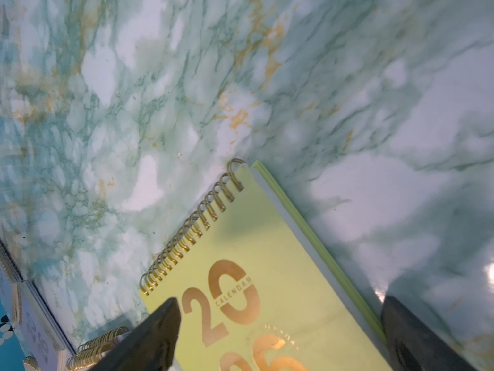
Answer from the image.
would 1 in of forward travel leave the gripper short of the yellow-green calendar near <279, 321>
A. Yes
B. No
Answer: B
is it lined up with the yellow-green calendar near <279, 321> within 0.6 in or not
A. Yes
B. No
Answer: B
